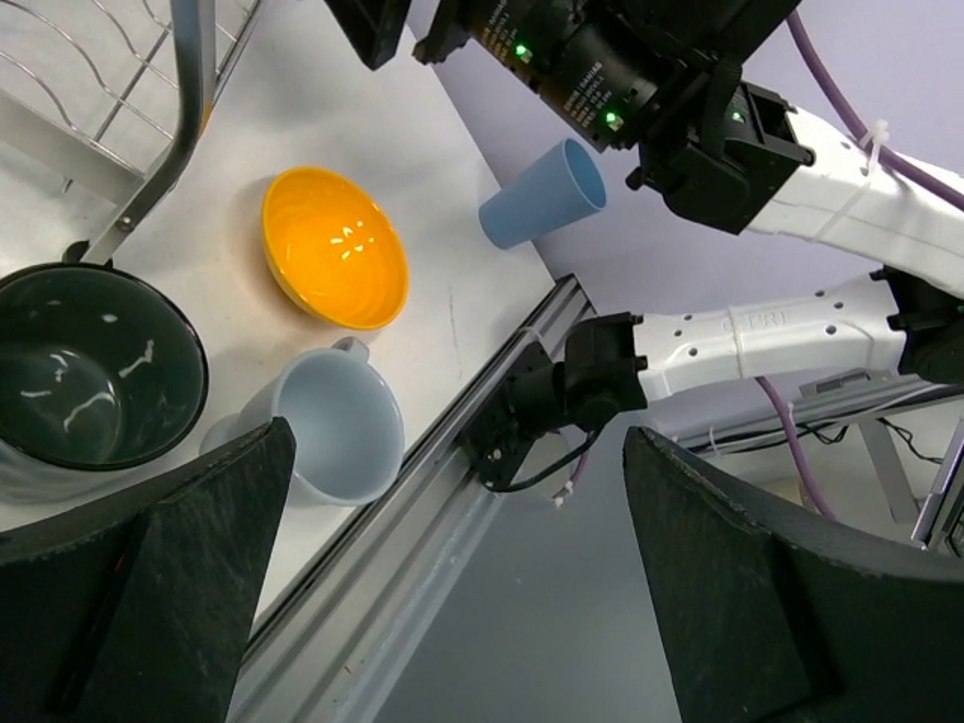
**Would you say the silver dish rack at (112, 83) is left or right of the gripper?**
Left

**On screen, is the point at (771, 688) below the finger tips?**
Yes

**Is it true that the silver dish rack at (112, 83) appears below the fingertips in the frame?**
No

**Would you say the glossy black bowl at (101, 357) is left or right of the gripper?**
Left

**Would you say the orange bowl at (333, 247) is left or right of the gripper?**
Left

